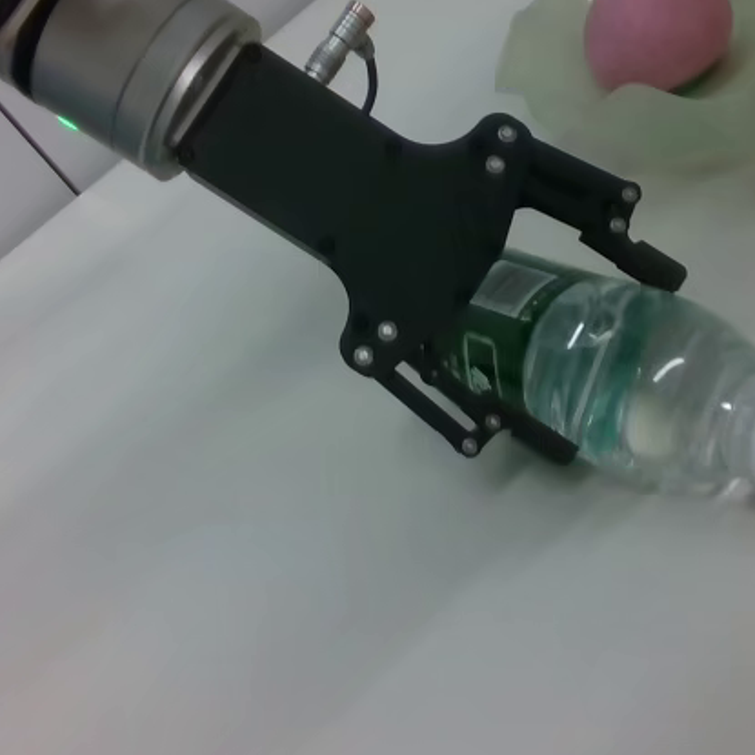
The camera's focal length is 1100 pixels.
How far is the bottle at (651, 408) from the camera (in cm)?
32.7
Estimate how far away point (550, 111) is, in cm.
47.7
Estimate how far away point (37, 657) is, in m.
0.452
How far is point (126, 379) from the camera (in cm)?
59.4
